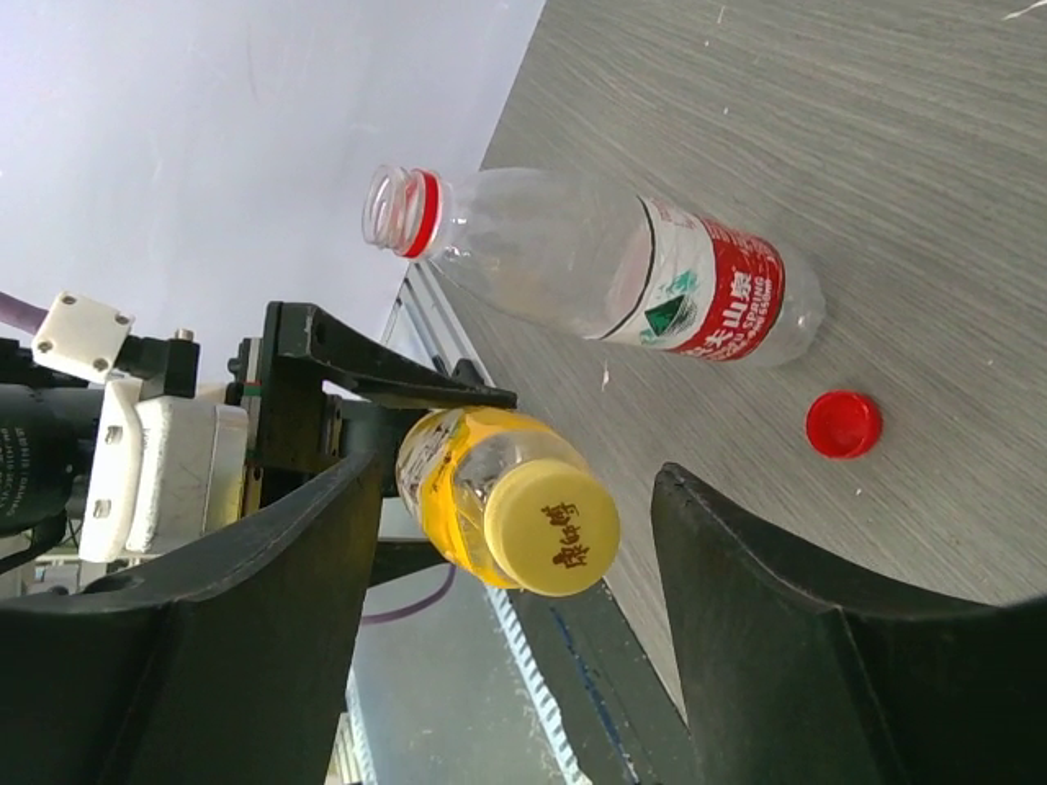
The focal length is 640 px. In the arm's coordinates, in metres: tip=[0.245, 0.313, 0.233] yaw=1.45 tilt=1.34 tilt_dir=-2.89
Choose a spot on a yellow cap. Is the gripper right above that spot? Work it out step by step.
Yellow cap: pixel (550, 519)
Where the gripper would land: (541, 471)
Error right in the image: about -0.001 m
Error up in the image: about -0.011 m
Image right, in the arm's axes = (cos(yaw), sin(yaw)) = (cos(1.45), sin(1.45)) = (0.121, 0.993)
Image up, in the arm's axes = (-sin(yaw), cos(yaw)) = (-0.993, 0.121)
Move = error right * image right + error up * image up = -0.001 * (0.121, 0.993) + (-0.011) * (-0.993, 0.121) = (0.011, -0.002) m
New position = tip + move = (0.245, 0.313) + (0.011, -0.002) = (0.256, 0.311) m
Distance to move = sqrt(0.011^2 + (-0.002)^2) = 0.011 m
Lined up (within 0.02 m)? 0.011 < 0.02, so yes
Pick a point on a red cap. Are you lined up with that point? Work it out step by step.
Red cap: pixel (844, 424)
Where the gripper would land: (541, 471)
Error right in the image: about -0.035 m (measured in the arm's xy plane; from this camera angle, the point appears right of the landing spot)
Error up in the image: about 0.042 m
Image right, in the arm's axes = (cos(yaw), sin(yaw)) = (cos(1.45), sin(1.45)) = (0.121, 0.993)
Image up, in the arm's axes = (-sin(yaw), cos(yaw)) = (-0.993, 0.121)
Move = error right * image right + error up * image up = -0.035 * (0.121, 0.993) + 0.042 * (-0.993, 0.121) = (-0.046, -0.030) m
New position = tip + move = (0.245, 0.313) + (-0.046, -0.030) = (0.199, 0.283) m
Distance to move = sqrt((-0.046)^2 + (-0.030)^2) = 0.055 m
Lined up (within 0.02 m)? 0.055 >= 0.02, so no
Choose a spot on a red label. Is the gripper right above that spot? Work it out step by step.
Red label: pixel (750, 273)
Where the gripper would land: (541, 471)
Error right in the image: about -0.033 m (measured in the arm's xy plane; from this camera angle, the point appears right of the landing spot)
Error up in the image: about 0.101 m
Image right, in the arm's axes = (cos(yaw), sin(yaw)) = (cos(1.45), sin(1.45)) = (0.121, 0.993)
Image up, in the arm's axes = (-sin(yaw), cos(yaw)) = (-0.993, 0.121)
Move = error right * image right + error up * image up = -0.033 * (0.121, 0.993) + 0.101 * (-0.993, 0.121) = (-0.104, -0.021) m
New position = tip + move = (0.245, 0.313) + (-0.104, -0.021) = (0.141, 0.292) m
Distance to move = sqrt((-0.104)^2 + (-0.021)^2) = 0.106 m
Lined up (within 0.02 m)? 0.106 >= 0.02, so no
